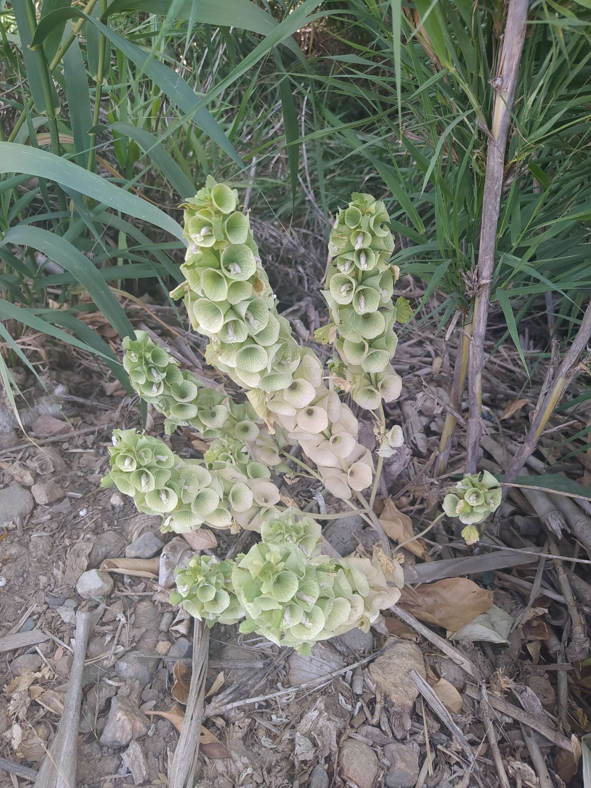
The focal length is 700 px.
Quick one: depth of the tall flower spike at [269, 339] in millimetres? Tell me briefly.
Roughly 507 mm.
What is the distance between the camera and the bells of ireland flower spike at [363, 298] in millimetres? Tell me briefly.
534 mm.
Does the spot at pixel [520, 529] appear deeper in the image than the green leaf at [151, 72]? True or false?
True.
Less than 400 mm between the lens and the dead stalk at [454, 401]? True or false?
False.
